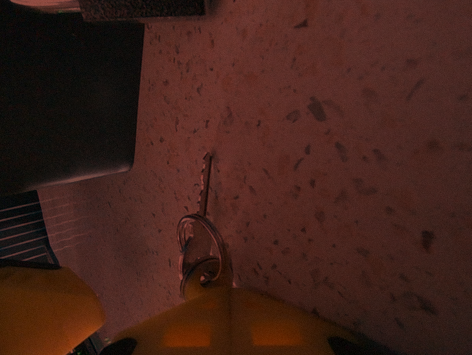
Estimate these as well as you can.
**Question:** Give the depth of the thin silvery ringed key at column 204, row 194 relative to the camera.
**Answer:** about 9.4 centimetres

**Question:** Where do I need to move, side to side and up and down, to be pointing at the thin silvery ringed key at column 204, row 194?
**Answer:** 0.8 centimetres left / 2.9 centimetres up

